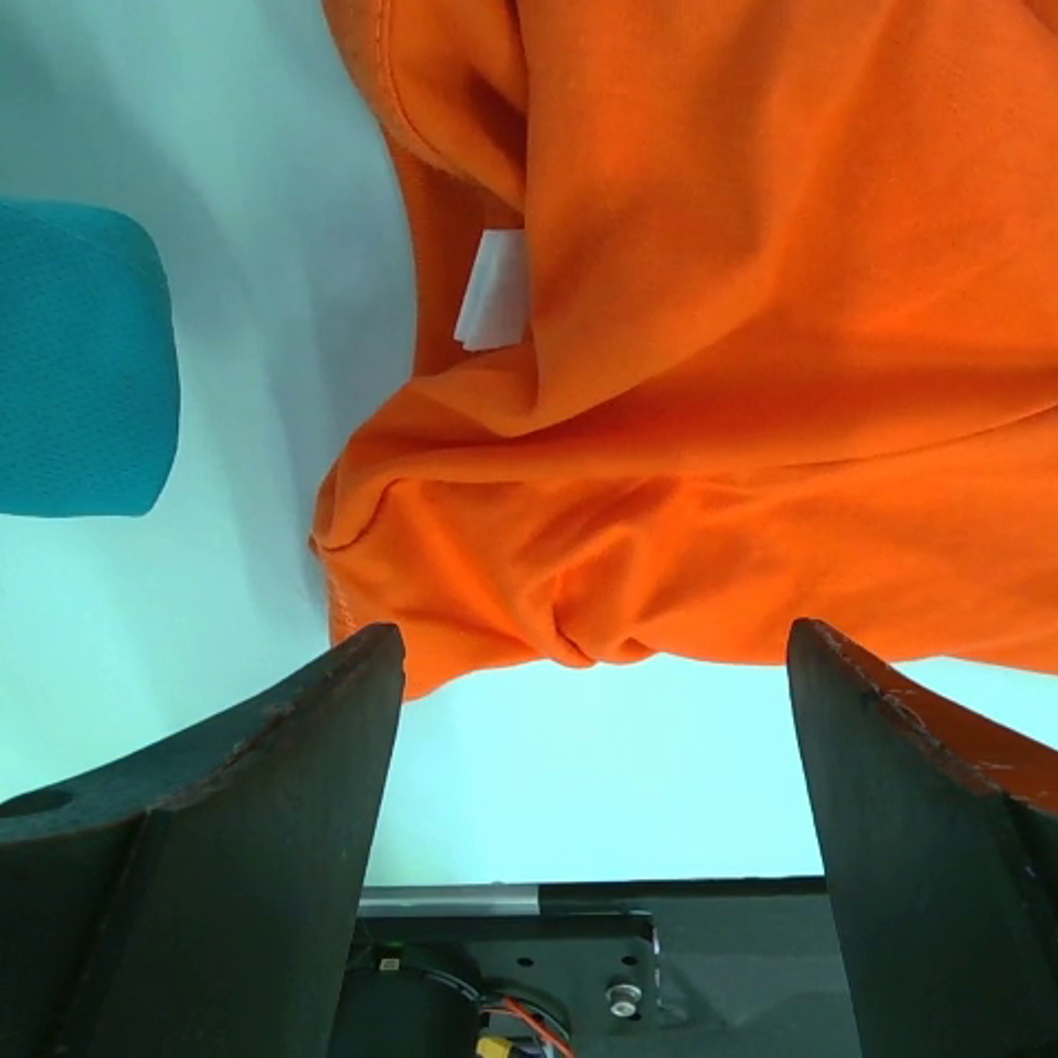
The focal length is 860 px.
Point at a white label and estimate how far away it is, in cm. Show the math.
Pixel: (494, 314)
Edges: (486, 349), (516, 230)
Size in pixels = √((516 - 486)² + (349 - 230)²) = 123 px
Physical size ≈ 2.6 cm
Distance = focal length × physical size / size in pixels = 860 × 2.6 / 123 = 18.2 cm
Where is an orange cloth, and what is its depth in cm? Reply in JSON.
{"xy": [911, 353], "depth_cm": 19.1}
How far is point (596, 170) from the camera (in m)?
0.162
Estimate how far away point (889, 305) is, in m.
0.184
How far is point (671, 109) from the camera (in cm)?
15.7
